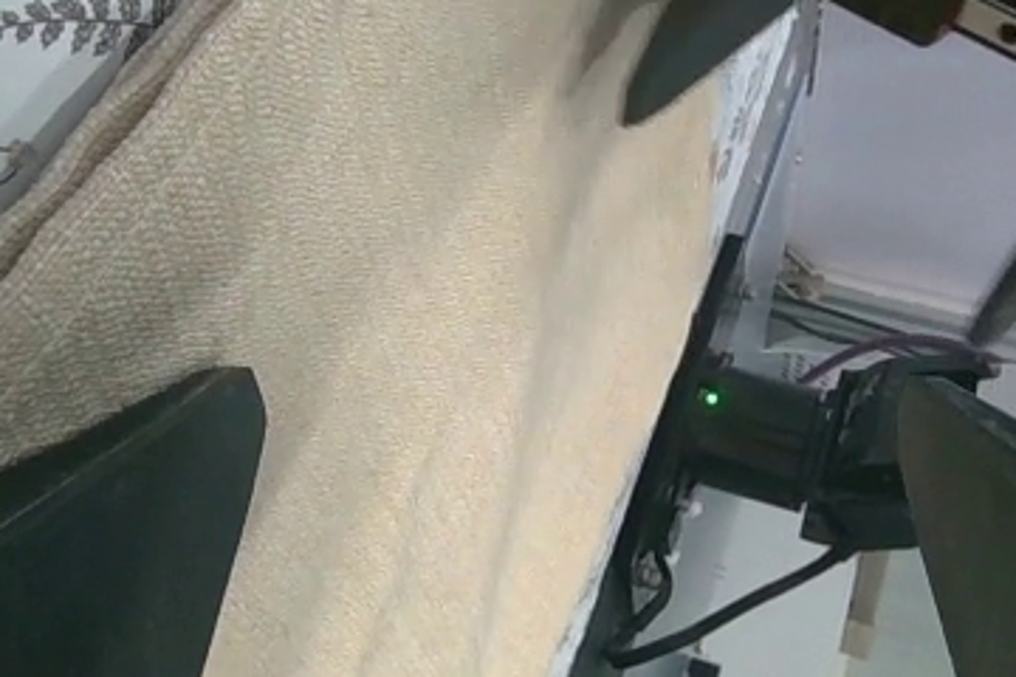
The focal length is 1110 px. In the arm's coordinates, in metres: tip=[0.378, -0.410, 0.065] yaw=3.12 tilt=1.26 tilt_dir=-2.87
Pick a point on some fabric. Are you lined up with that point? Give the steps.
Fabric: at (362, 181)
Where the gripper would land, going straight down: (279, 326)
Gap right in the image ≈ 0.025 m
Gap up in the image ≈ 0.012 m
Image right, in the arm's axes = (cos(yaw), sin(yaw)) = (cos(3.12), sin(3.12)) = (-1.000, 0.022)
Image up, in the arm's axes = (-sin(yaw), cos(yaw)) = (-0.022, -1.000)
Move = gap right · image right + gap up · image up = 0.025 · (-1.000, 0.022) + 0.012 · (-0.022, -1.000) = (-0.025, -0.011) m
Goal = tip + move = (0.378, -0.410) + (-0.025, -0.011) = (0.353, -0.421) m
Distance to move = √((-0.025)² + (-0.011)²) = 0.027 m
Lined up (within 0.02 m)? 0.027 ≥ 0.02, so no
